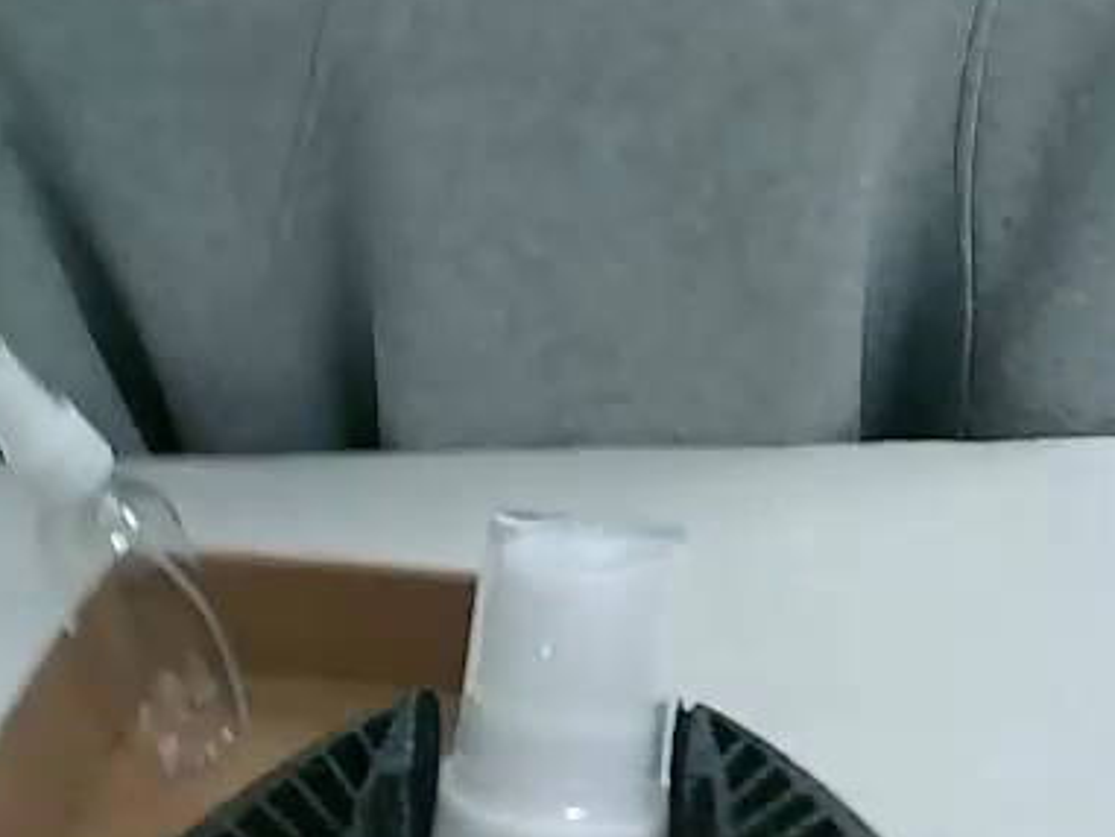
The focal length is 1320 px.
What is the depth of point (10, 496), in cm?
53.6
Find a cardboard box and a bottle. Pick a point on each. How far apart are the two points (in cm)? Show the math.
Cardboard box: pixel (68, 806), depth ≈ 39.1 cm
Bottle: pixel (112, 537), depth ≈ 35.8 cm
Gap in the image plane ≈ 8.3 cm
Depth gap = 39.1 − 35.8 = 3.3 cm
Total distance = √(gap in the image plane² + depth gap²) = √(8.3² + 3.3²) = 8.9 cm
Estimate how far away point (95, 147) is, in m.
0.456
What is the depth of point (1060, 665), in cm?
41.1
